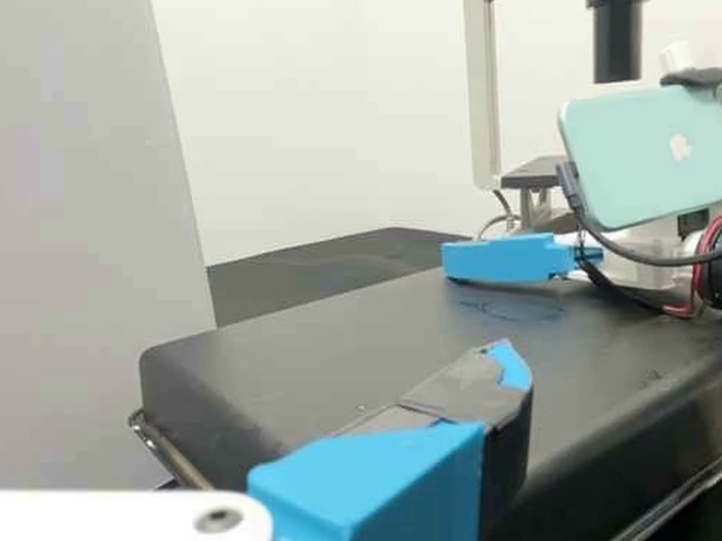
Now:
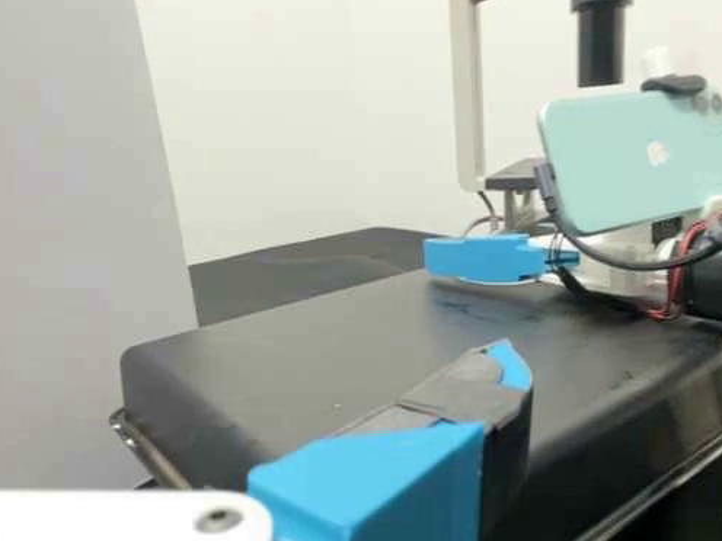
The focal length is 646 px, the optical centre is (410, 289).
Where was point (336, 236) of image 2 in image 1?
[351, 237]
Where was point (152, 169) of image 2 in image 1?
[170, 171]
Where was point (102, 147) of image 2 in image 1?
[121, 150]
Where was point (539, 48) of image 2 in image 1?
[554, 46]
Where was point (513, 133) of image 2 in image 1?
[528, 132]
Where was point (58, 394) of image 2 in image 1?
[80, 396]
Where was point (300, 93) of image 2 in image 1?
[314, 95]
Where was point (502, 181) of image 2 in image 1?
[518, 179]
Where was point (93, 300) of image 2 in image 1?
[114, 302]
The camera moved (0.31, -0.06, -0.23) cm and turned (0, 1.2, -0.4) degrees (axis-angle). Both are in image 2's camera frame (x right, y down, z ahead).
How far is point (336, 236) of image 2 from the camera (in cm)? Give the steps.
Same point in image 1: (351, 237)
Lens distortion: small
Without the rotation = (351, 237) rotated by (0, -1.2, 0.4) degrees = (338, 236)
Parallax in x = 338 - 336 = 2 px, too small to triangulate
Estimated depth ≈ 134.6 cm
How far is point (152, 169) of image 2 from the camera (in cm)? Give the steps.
Same point in image 1: (170, 171)
Lens distortion: small
Without the rotation = (170, 171) rotated by (0, -1.2, 0.4) degrees = (155, 168)
Parallax in x = 155 - 152 = 3 px, too small to triangulate
Estimated depth ≈ 44.2 cm
